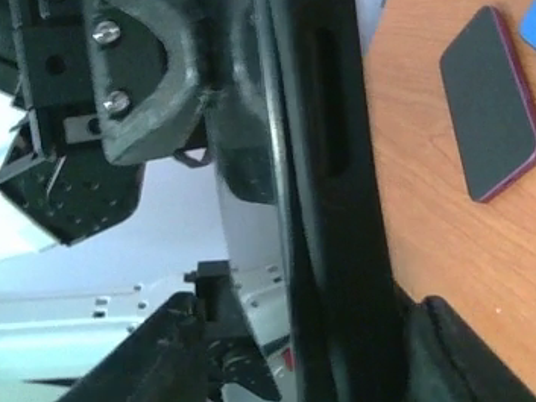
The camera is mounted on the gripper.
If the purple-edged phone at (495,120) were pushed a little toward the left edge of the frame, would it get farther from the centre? no
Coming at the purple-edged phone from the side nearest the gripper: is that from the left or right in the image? left
